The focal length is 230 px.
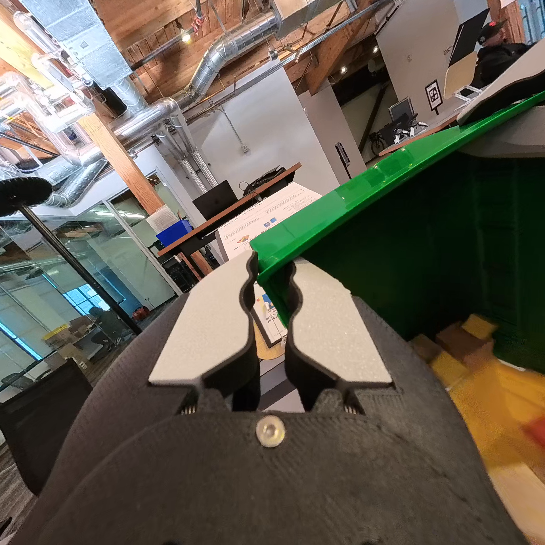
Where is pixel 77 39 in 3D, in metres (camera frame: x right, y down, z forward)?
(-1.297, -1.546, 1.520)

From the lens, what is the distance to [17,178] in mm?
1276

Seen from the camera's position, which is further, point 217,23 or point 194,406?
point 217,23

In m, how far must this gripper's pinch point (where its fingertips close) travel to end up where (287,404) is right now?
0.497

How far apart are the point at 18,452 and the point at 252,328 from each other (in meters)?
1.574

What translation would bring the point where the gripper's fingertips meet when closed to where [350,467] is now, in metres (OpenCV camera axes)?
(0.015, 0.048, -0.099)

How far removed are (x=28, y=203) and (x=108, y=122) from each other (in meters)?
1.892

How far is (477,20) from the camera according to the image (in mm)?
1689

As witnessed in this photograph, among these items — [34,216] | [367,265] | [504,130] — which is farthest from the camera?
[34,216]

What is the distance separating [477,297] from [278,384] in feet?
1.616

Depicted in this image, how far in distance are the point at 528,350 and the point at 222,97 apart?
4871 mm

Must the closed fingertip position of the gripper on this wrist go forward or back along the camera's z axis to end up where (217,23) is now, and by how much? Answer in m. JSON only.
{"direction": "forward", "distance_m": 3.088}

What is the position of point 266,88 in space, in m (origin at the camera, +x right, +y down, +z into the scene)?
(-0.107, -3.381, 4.213)

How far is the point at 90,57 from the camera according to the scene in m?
1.678

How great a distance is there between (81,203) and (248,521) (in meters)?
4.668

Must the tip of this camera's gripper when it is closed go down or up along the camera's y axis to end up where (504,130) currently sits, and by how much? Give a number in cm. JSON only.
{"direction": "up", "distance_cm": 7.6}

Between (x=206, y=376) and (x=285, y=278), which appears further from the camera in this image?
(x=285, y=278)

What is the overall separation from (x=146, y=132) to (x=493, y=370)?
345.8 centimetres

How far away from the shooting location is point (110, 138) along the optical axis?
7.590 ft

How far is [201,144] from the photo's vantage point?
4.196 metres

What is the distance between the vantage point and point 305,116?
4.418 meters

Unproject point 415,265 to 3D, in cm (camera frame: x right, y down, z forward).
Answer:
(15.9, -0.7, 25.4)

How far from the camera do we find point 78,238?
3303mm

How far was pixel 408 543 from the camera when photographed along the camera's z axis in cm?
3.6

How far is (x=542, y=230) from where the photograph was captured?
169 millimetres

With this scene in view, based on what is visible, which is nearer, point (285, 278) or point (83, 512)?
point (83, 512)

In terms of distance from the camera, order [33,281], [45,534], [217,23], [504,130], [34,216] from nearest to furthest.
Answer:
[45,534] → [504,130] → [34,216] → [217,23] → [33,281]
